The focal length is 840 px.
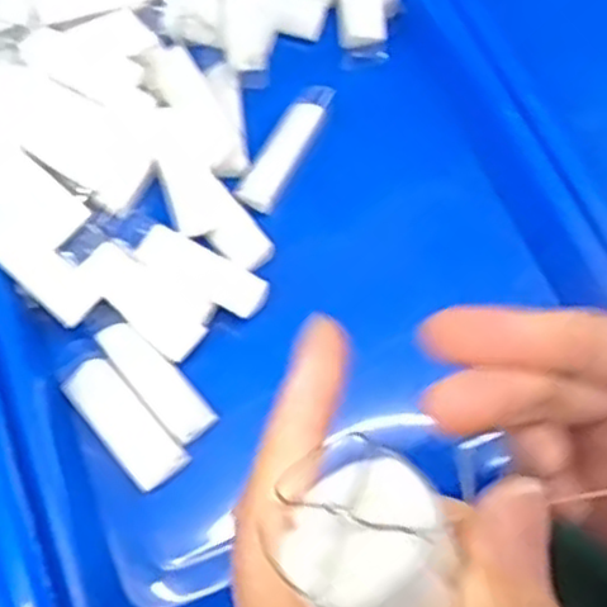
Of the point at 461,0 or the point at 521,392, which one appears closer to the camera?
the point at 521,392

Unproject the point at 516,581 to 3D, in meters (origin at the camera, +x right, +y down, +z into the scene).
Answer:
(0.044, 0.057, 0.181)

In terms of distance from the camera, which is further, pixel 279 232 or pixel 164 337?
pixel 279 232

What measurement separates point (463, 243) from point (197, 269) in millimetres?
126

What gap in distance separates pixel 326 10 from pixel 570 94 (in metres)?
0.127

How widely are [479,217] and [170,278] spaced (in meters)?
0.146

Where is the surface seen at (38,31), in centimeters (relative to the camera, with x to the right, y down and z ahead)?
(-12.3, -12.7, 38.1)

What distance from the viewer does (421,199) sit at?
0.401 meters

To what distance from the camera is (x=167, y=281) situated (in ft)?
1.163

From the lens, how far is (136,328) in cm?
34.7

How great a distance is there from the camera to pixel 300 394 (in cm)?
20.0

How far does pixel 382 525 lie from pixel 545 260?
23.3 centimetres

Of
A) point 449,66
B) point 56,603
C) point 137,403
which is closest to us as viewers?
point 56,603

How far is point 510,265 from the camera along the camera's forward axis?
386 mm

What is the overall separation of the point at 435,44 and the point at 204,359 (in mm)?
185

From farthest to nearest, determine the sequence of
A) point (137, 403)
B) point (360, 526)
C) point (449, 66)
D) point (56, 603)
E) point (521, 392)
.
point (449, 66)
point (137, 403)
point (56, 603)
point (521, 392)
point (360, 526)

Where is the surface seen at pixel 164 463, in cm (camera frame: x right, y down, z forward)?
(-5.5, 6.2, 33.6)

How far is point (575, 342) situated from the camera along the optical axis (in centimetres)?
24.0

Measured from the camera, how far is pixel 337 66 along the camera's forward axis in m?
0.409

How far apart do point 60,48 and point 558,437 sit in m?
0.275

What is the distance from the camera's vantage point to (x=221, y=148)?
14.54 inches

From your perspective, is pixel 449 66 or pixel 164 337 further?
pixel 449 66

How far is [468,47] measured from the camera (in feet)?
1.284
